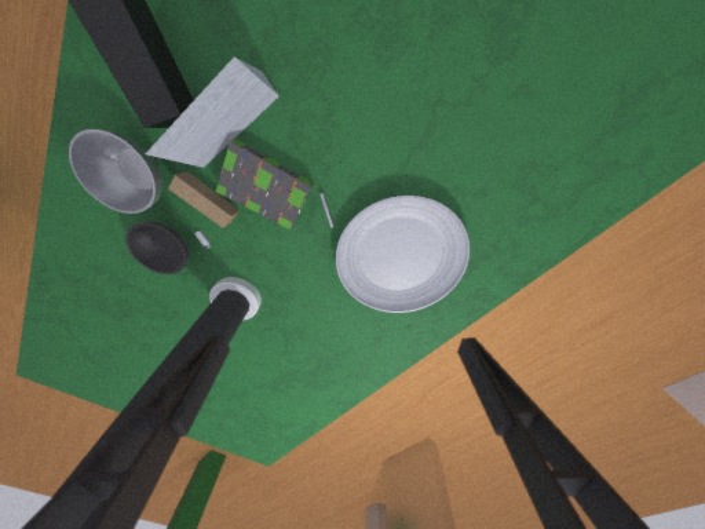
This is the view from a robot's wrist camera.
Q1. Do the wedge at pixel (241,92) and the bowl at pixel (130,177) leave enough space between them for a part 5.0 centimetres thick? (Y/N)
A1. N.

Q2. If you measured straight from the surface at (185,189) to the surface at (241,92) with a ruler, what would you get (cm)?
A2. 15.8

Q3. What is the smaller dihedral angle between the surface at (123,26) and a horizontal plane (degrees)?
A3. 0

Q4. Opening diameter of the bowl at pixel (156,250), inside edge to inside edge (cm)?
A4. 8.4

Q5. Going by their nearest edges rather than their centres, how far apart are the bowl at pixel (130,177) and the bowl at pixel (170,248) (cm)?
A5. 2.0

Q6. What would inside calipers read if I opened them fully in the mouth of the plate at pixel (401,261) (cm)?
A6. 20.9

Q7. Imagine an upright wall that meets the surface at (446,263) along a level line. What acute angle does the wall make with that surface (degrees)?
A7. 70

